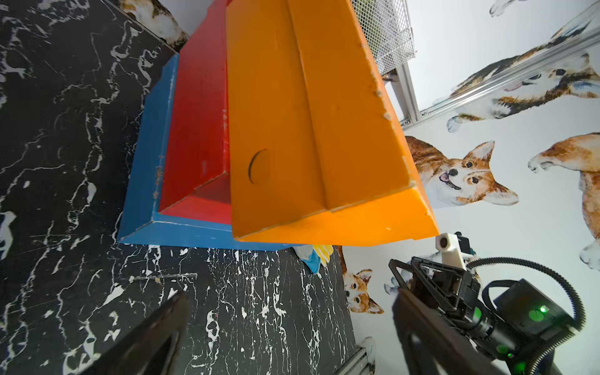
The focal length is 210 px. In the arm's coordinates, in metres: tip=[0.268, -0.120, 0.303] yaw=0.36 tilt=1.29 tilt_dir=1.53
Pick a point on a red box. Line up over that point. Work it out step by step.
Red box: pixel (194, 197)
Spot straight below the gripper: (83, 326)
Error right in the picture ≈ -0.006 m (as if seen from straight overhead; perspective puts the point's pixel right of the landing spot)
Error up in the picture ≈ 0.090 m
Picture right, in the arm's axes = (cos(yaw), sin(yaw)) = (cos(0.36), sin(0.36)) = (0.936, 0.352)
Picture up, in the arm's axes = (-sin(yaw), cos(yaw)) = (-0.352, 0.936)
Move = error right · picture right + error up · picture up = -0.006 · (0.936, 0.352) + 0.090 · (-0.352, 0.936) = (-0.037, 0.082) m
Target = tip + move = (0.268, -0.120) + (-0.037, 0.082) = (0.231, -0.038) m
Length of the move = √((-0.037)² + 0.082²) = 0.090 m
Lined up before the move (within 0.02 m)? 0.090 ≥ 0.02, so no
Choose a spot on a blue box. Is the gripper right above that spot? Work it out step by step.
Blue box: pixel (147, 227)
Spot straight below the gripper: (83, 326)
Error right in the picture ≈ -0.007 m (as if seen from straight overhead; perspective puts the point's pixel right of the landing spot)
Error up in the picture ≈ 0.085 m
Picture right, in the arm's axes = (cos(yaw), sin(yaw)) = (cos(0.36), sin(0.36)) = (0.936, 0.352)
Picture up, in the arm's axes = (-sin(yaw), cos(yaw)) = (-0.352, 0.936)
Move = error right · picture right + error up · picture up = -0.007 · (0.936, 0.352) + 0.085 · (-0.352, 0.936) = (-0.036, 0.077) m
Target = tip + move = (0.268, -0.120) + (-0.036, 0.077) = (0.232, -0.043) m
Length of the move = √((-0.036)² + 0.077²) = 0.085 m
Lined up (within 0.02 m)? 0.085 ≥ 0.02, so no
